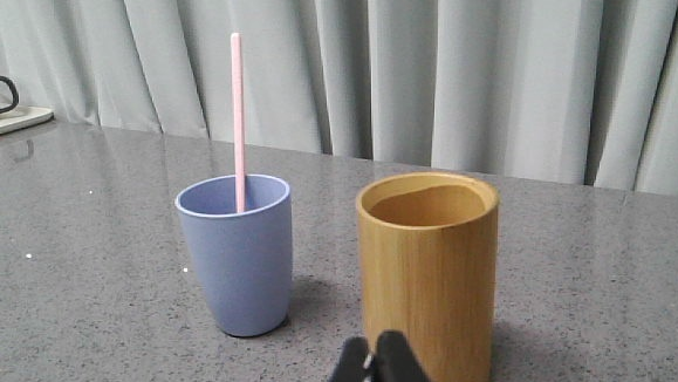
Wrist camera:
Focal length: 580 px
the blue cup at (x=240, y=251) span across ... 69 millimeters
